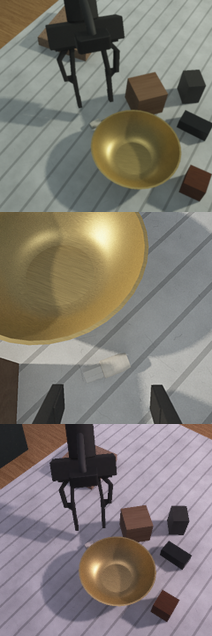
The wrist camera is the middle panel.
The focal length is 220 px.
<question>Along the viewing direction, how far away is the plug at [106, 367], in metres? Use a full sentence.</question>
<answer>The depth of the plug at [106, 367] is 0.172 m.</answer>
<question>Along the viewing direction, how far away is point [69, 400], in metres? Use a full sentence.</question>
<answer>The depth of point [69, 400] is 0.177 m.</answer>
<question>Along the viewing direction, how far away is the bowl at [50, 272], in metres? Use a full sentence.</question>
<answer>The depth of the bowl at [50, 272] is 0.214 m.</answer>
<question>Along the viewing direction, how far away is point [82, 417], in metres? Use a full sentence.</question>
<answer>The depth of point [82, 417] is 0.172 m.</answer>
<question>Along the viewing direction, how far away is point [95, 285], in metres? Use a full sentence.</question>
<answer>The depth of point [95, 285] is 0.206 m.</answer>
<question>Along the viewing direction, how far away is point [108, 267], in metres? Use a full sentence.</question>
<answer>The depth of point [108, 267] is 0.207 m.</answer>
